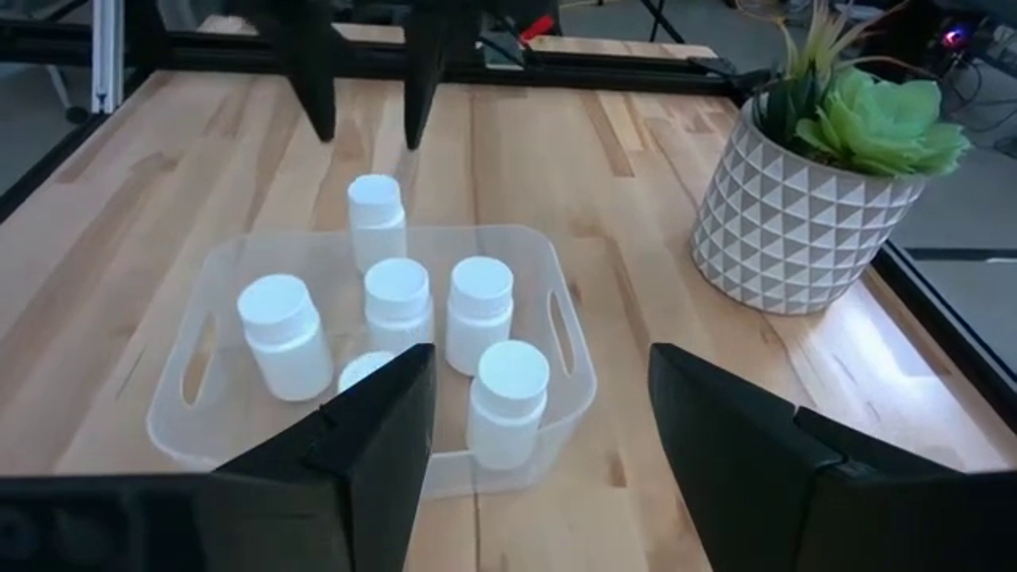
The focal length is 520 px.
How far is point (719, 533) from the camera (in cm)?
8.4
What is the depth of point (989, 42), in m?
2.860
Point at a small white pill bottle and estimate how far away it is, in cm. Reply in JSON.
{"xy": [514, 371], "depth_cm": 25.4}
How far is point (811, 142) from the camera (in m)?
0.328
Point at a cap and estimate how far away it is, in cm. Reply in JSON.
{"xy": [277, 309], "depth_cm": 27.1}
